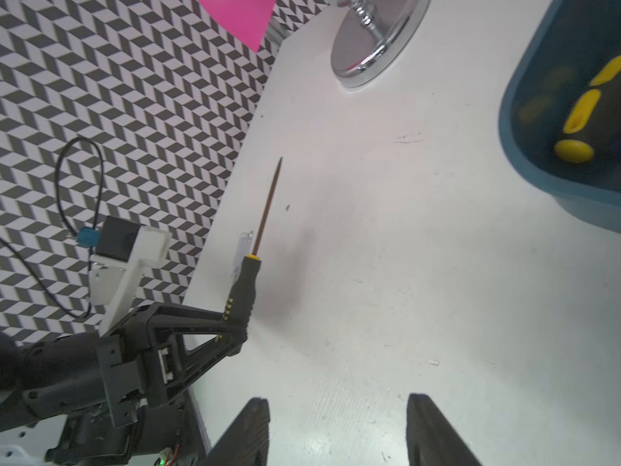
<question>How far is the storage box @ (589, 201) from me, looking through this camera, in centimeters? Format: JSON</question>
<answer>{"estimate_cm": 9.8}</answer>
<question>How far is the screwdriver @ (244, 284) from me, looking through this camera, in centimeters? Format: JSON</question>
<answer>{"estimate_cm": 27.5}</answer>
<question>How far is the spot at (137, 22) from me, looking through this camera, in centimeters? Format: JSON</question>
<answer>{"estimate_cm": 55.6}</answer>
<question>How far is the spot at (255, 375) from me, looking through this camera, in centimeters? Format: JSON</question>
<answer>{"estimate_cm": 31.5}</answer>
<question>How far is the spot at (528, 257) from me, looking through this camera, in centimeters? Format: JSON</question>
<answer>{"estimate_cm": 16.0}</answer>
<question>How far is the spot at (605, 65) from me, looking through this camera, in centimeters? Format: JSON</question>
<answer>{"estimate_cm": 15.1}</answer>
<question>So how far away from us is the spot at (451, 164) in this picture, in centimeters? Format: JSON</question>
<answer>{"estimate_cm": 21.8}</answer>
<question>does the spot at (400, 362) sit closer to the lens than the spot at (407, 201) does
Format: JSON</question>
<answer>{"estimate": true}</answer>
